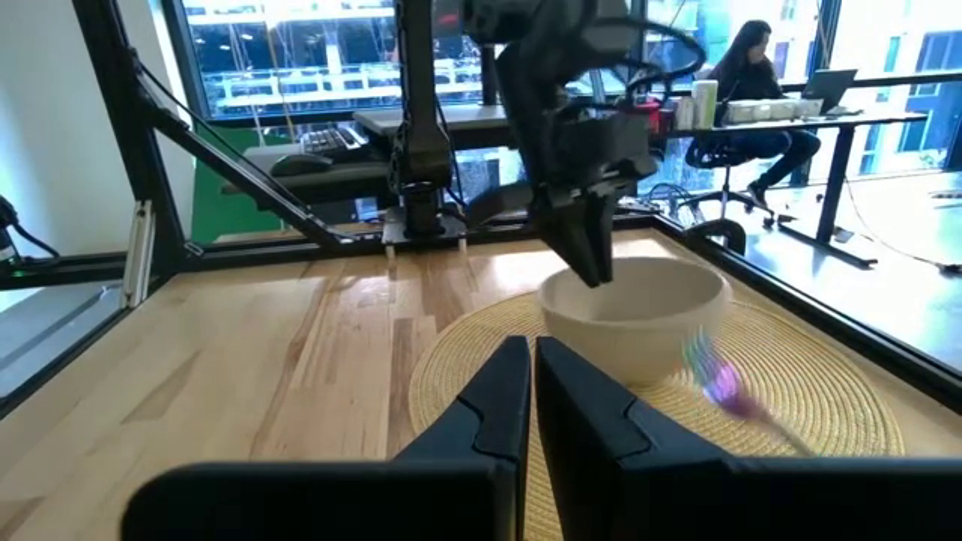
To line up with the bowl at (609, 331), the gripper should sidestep right.
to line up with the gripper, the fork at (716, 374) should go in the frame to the left.
